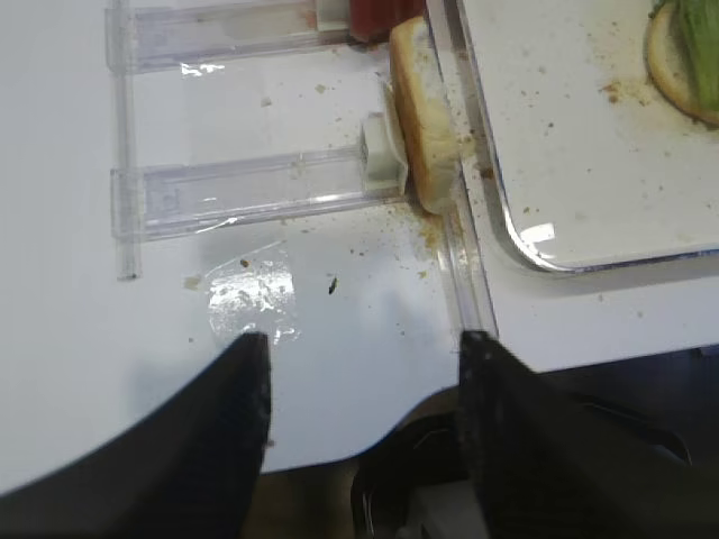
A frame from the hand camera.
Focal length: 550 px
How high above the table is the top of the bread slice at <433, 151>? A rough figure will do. around 9 cm
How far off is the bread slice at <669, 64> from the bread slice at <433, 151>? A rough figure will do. around 18 cm
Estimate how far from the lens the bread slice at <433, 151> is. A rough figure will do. around 22 cm
